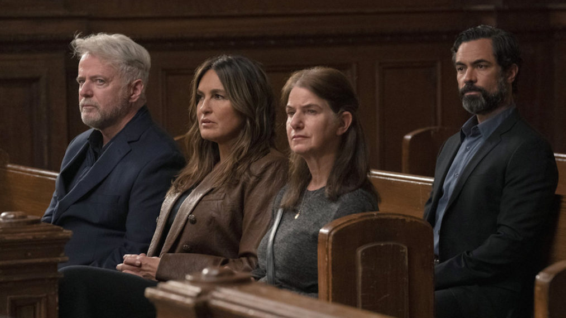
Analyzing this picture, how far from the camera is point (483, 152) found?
5.82m

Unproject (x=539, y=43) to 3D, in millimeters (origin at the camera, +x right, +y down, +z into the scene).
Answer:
(1818, -821, 12711)

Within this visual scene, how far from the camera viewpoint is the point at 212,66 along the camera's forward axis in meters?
6.16

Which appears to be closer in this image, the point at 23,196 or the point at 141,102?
the point at 141,102

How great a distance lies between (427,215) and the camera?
20.4 ft

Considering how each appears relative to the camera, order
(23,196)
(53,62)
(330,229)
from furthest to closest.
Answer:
(53,62) → (23,196) → (330,229)

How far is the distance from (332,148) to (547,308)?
129 cm

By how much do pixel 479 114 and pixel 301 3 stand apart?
6066 mm

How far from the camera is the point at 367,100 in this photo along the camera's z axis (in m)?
12.4

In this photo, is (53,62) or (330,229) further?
(53,62)

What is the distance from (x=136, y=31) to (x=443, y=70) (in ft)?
7.86

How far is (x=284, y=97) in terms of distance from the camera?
18.1 feet

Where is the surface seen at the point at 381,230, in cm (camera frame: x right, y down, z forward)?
(25, 18, 452)

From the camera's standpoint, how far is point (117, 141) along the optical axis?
6.64 meters

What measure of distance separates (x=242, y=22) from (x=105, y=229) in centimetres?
565

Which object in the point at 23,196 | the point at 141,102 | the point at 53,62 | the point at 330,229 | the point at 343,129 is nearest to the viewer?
the point at 330,229

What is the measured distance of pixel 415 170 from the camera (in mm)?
9437

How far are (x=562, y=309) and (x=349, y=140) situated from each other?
4.05ft

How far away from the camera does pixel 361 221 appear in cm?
443

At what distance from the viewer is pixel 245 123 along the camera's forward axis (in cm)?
607

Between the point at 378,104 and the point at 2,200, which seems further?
the point at 378,104

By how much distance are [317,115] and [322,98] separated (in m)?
0.07

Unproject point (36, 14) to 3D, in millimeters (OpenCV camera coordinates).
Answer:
(-1487, -872, 10797)
